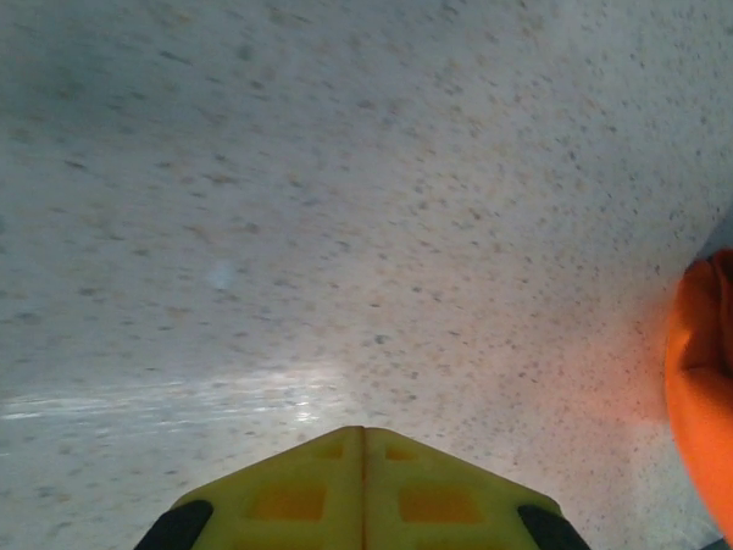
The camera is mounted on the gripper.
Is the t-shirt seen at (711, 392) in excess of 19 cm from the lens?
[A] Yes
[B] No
A
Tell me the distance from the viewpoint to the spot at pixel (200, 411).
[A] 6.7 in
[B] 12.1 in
A
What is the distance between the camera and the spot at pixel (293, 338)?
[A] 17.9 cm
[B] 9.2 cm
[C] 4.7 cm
A
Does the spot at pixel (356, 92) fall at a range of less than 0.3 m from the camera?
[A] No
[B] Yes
B
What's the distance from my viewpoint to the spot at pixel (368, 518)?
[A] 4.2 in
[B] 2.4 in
B
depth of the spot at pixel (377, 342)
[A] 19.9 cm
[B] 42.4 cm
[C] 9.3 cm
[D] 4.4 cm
A
